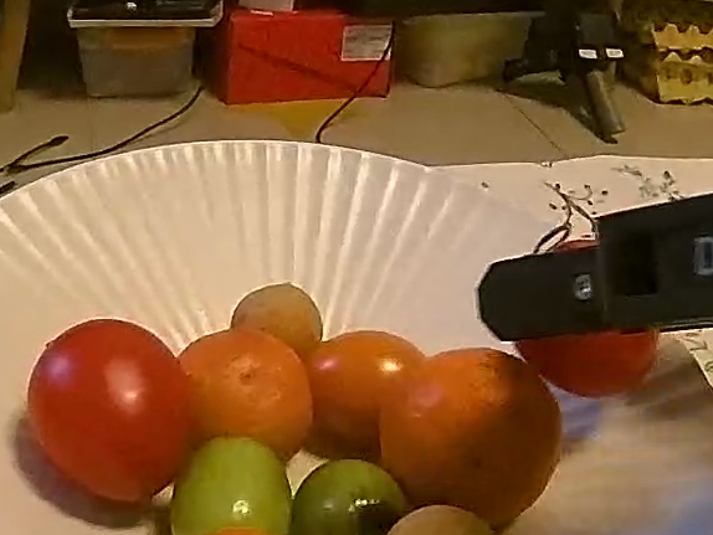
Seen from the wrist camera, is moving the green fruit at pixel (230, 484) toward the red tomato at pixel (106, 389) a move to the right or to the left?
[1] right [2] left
2
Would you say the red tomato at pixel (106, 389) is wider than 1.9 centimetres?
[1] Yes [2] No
1
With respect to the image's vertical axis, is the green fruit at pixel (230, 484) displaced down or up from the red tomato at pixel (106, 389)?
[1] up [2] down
2
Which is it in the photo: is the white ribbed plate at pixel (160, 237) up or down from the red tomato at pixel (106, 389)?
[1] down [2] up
2
